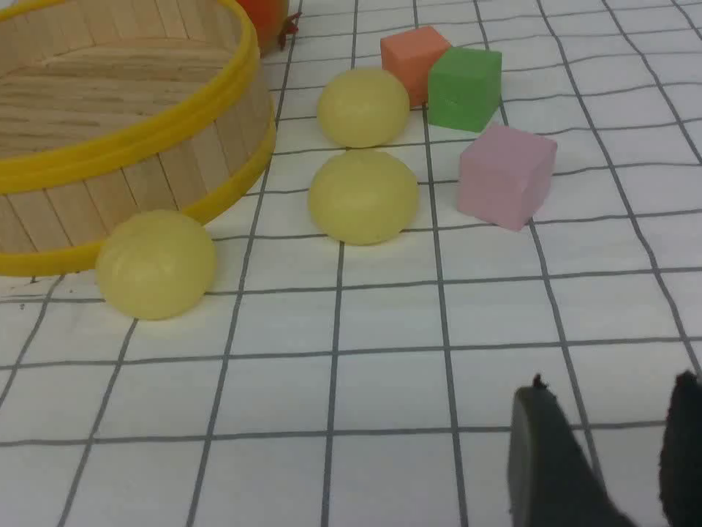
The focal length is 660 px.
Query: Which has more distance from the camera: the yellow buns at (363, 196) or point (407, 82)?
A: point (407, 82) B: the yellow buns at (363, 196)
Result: A
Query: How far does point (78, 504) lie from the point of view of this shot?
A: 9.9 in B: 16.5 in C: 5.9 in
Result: A
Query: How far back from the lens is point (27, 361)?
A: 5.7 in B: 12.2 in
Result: B
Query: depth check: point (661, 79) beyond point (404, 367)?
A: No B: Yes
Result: B
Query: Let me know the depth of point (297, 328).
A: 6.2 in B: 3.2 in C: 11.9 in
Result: C
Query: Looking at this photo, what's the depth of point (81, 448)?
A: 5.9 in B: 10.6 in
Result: B
